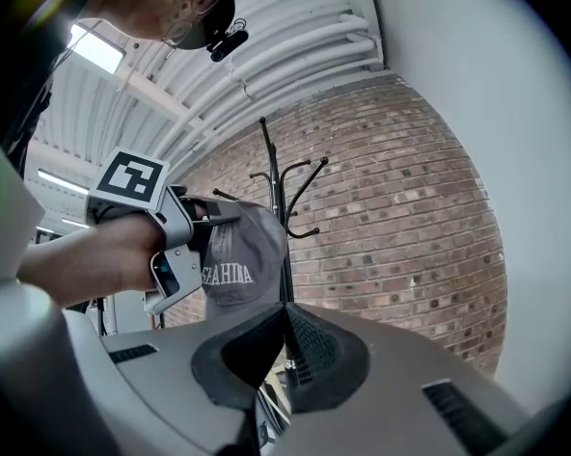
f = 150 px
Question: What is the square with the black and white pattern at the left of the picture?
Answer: It's a printed fiducial marker, mounted on a gripper device.

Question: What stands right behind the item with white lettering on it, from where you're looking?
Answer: A black coat stand with curved hooks is right behind it.

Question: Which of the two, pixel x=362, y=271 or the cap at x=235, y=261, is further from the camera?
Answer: pixel x=362, y=271

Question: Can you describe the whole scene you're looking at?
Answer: A person is using a hand-held gripper to hold a dark grey cap near a black coat stand, in a room with a brick wall and a white ceiling lined with pipes. Part of the person's head is visible at the top left, and the grey jaws of my own gripper fill the bottom of the view.

